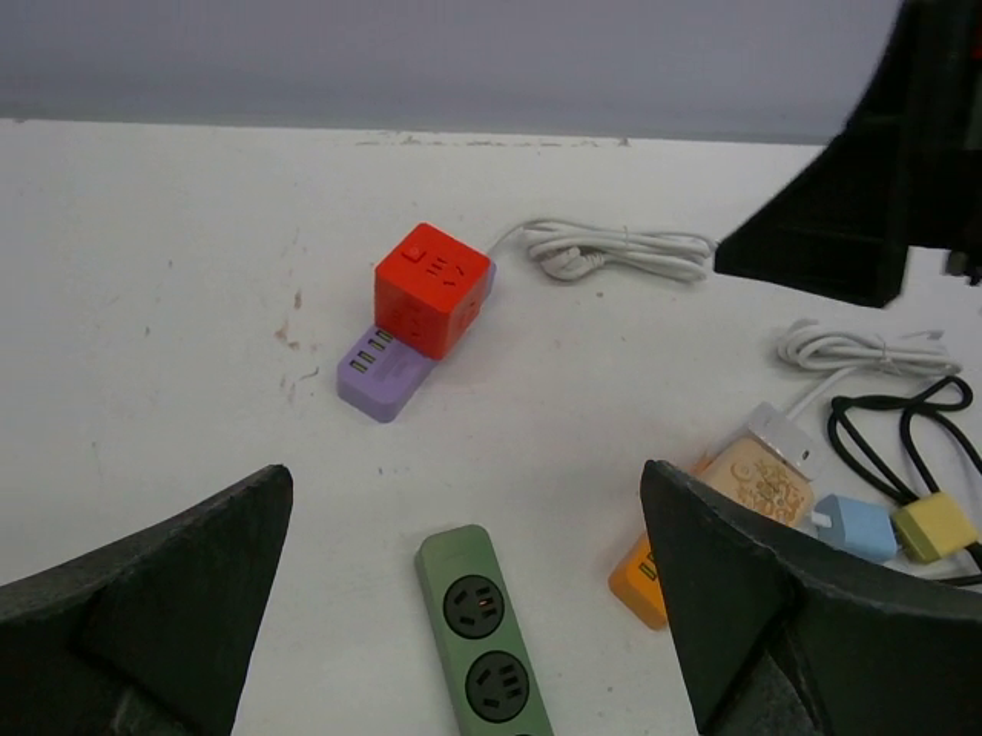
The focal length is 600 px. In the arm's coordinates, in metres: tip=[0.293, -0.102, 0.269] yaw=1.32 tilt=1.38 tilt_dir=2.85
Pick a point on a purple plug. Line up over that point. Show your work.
Purple plug: pixel (379, 374)
Going straight down, the gripper lands at: (410, 622)
Gap right in the picture ≈ -0.034 m
Gap up in the picture ≈ 0.156 m
Picture right, in the arm's axes = (cos(yaw), sin(yaw)) = (cos(1.32), sin(1.32)) = (0.248, 0.969)
Picture up, in the arm's axes = (-sin(yaw), cos(yaw)) = (-0.969, 0.248)
Move = gap right × picture right + gap up × picture up = -0.034 × (0.248, 0.969) + 0.156 × (-0.969, 0.248) = (-0.160, 0.006) m
New position = tip + move = (0.293, -0.102) + (-0.160, 0.006) = (0.133, -0.096) m
Distance to move = √((-0.160)² + 0.006²) = 0.160 m
Lined up already (within 0.02 m)? 0.160 ≥ 0.02, so no
